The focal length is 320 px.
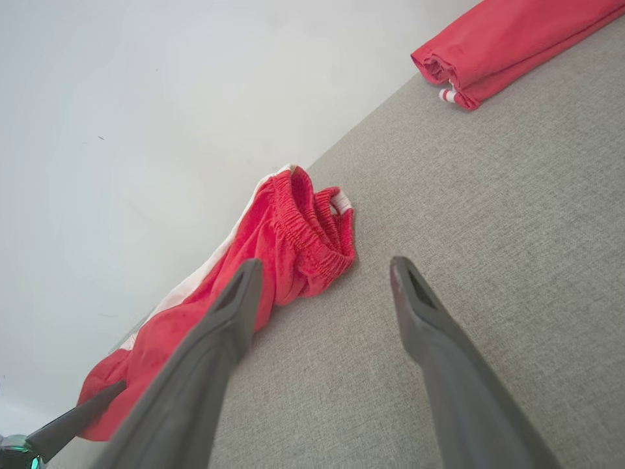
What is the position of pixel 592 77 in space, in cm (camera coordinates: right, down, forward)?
(18.1, -10.3, 19.4)

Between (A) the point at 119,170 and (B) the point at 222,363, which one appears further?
(A) the point at 119,170

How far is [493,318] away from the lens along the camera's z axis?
14.9 cm

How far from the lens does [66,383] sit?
94.1 centimetres

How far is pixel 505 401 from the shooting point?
2.17 inches

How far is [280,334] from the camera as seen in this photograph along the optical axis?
24.7 centimetres

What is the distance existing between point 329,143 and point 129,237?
47.0cm

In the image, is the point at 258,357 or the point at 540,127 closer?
the point at 540,127

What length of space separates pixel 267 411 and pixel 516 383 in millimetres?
158

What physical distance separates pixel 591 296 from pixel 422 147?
0.180 metres

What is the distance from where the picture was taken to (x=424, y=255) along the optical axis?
198 millimetres

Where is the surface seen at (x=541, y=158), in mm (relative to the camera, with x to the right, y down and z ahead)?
(138, -46, 184)

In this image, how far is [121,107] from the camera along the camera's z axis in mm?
584

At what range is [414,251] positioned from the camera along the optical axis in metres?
0.206

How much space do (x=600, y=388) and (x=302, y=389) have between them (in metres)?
0.157

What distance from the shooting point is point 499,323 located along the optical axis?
0.480 feet

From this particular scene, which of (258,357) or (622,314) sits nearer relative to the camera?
(622,314)
